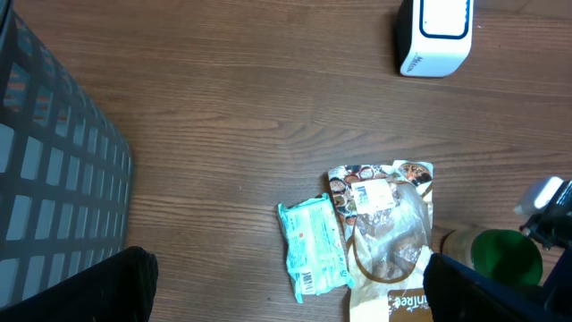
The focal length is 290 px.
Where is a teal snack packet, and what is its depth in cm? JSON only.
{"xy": [316, 266], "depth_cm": 36.0}
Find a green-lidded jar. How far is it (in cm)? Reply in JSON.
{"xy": [497, 251], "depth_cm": 31.7}
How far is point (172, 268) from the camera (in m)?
0.37
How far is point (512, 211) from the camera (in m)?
0.42
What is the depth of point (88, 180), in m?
0.25
